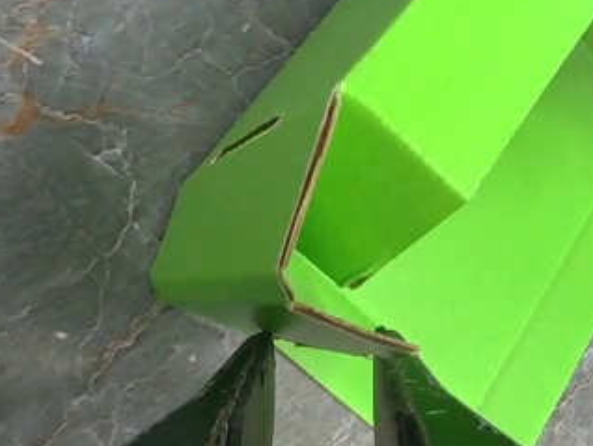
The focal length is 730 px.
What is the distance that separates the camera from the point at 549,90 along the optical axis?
231 millimetres

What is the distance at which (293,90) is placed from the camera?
0.124 meters

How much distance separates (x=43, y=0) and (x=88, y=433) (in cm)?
9.1

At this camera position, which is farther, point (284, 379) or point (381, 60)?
point (284, 379)

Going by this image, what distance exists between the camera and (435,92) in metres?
0.099

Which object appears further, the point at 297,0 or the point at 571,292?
the point at 571,292

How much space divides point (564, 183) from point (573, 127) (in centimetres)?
2.0

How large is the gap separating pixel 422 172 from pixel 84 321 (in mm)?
86

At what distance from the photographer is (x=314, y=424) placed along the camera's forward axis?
0.176 metres

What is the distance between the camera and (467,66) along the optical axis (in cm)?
10.1

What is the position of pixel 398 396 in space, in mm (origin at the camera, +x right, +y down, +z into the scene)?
(15, 26, 107)

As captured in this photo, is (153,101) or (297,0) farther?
(297,0)

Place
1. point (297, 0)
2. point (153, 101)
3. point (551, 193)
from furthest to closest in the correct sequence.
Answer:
point (551, 193), point (297, 0), point (153, 101)

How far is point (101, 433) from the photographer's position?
151 mm

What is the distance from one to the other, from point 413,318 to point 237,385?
0.092 m

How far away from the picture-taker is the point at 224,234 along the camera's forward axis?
0.124 m

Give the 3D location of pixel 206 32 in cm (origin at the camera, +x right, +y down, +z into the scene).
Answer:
(-2.2, -4.5, 17.9)

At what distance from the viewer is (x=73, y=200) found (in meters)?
0.156

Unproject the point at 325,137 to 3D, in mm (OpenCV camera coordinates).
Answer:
(4, -11, 99)

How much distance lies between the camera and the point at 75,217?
15.5 cm

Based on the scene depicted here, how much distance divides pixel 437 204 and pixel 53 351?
0.088m

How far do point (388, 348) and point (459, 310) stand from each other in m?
0.083

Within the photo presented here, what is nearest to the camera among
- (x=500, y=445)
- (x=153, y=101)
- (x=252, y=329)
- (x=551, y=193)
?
(x=500, y=445)
